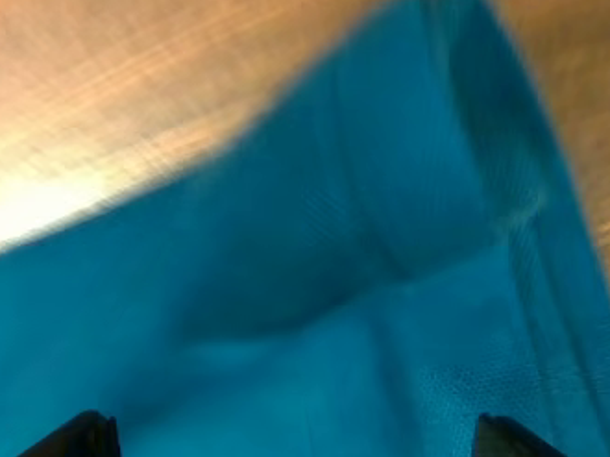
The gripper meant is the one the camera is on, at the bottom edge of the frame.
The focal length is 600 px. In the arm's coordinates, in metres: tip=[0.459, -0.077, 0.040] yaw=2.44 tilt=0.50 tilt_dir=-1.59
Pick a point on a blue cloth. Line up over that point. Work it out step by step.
Blue cloth: pixel (335, 296)
Spot straight below the gripper: (365, 358)
Error right in the picture: about -0.008 m
Error up in the picture: about 0.014 m
Picture right, in the arm's axes = (cos(yaw), sin(yaw)) = (cos(2.44), sin(2.44)) = (-0.764, 0.645)
Picture up, in the arm's axes = (-sin(yaw), cos(yaw)) = (-0.645, -0.764)
Move = error right * picture right + error up * picture up = -0.008 * (-0.764, 0.645) + 0.014 * (-0.645, -0.764) = (-0.003, -0.016) m
Goal = tip + move = (0.459, -0.077) + (-0.003, -0.016) = (0.456, -0.093) m
Length of the move = sqrt((-0.003)^2 + (-0.016)^2) = 0.016 m
Lined up to begin with (within 0.02 m)? 0.016 < 0.02, so yes
